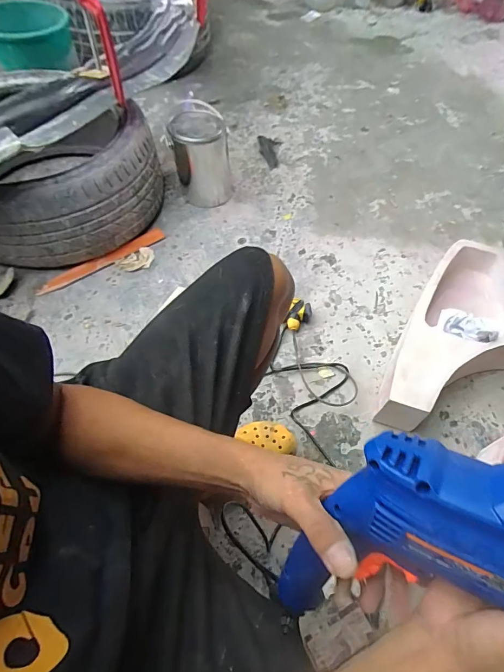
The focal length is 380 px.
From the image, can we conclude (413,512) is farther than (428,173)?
No

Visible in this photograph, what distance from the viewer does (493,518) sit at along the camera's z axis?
18.0 cm

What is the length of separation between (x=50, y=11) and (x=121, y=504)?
68.59 inches

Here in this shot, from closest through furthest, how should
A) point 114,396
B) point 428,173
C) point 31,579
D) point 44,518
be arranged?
point 31,579
point 44,518
point 114,396
point 428,173

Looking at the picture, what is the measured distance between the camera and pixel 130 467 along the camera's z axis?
14.44 inches

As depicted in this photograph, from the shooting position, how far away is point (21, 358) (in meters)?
0.341

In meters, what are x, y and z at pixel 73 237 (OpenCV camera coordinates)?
(-0.436, -0.239, 1.052)

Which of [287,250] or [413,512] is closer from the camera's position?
[413,512]

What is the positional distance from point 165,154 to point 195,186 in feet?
0.890

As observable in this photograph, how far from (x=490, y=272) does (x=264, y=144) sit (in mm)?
945

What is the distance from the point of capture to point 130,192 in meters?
1.087

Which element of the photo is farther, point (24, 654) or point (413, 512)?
point (24, 654)

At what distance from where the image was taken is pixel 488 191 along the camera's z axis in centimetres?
131.6

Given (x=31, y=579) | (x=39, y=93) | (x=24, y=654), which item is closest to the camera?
(x=24, y=654)

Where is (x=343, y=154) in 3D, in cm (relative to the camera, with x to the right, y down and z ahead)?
(35.9, -67.0, 144.4)

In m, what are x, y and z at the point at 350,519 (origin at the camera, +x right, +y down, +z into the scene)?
(0.070, 0.129, 0.244)

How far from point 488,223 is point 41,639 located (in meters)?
1.500

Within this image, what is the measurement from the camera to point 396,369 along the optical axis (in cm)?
77.4

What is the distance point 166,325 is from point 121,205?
697 mm

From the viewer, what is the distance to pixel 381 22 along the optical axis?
2.152 metres

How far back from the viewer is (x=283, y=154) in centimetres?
145.4

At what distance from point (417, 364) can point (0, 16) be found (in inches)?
67.83

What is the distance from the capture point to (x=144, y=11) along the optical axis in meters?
1.447
